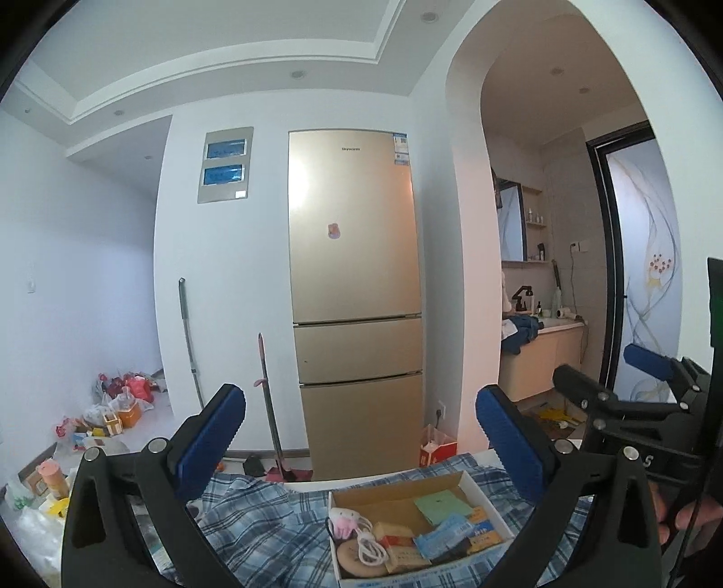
Prompt: Tell me how far into the scene the small pink plush toy at column 342, row 520 sits, measured from the camera. (in metres)
Response: About 0.299 m

Prompt: Can you tell if the tall gold fridge at column 357, row 294 is closer to the camera than the blue checked shirt at column 262, row 525?
Response: No

Prompt: From the camera's point of view, is point column 593, row 384 more than 0.05 m away?
Response: Yes

Prompt: What is the true 3D distance from the small pink plush toy at column 342, row 520 to the blue tissue pack at column 444, row 535 (metres)?
Response: About 0.141 m

Prompt: What distance separates the cardboard box at column 407, row 497 from the camera (metres)?
Response: About 0.393 m

Prompt: From the camera's point of view, is the blue tissue pack at column 444, row 535 more than 0.54 m away?
Response: No

Prompt: What's the length of the vector from the tall gold fridge at column 357, row 294 to the blue checked shirt at column 262, row 525 (metres)?
Response: About 0.871 m

Prompt: How far apart, point to point, are point column 322, row 151 and the cardboard box at column 407, row 497 (metres)?
Response: About 1.169 m

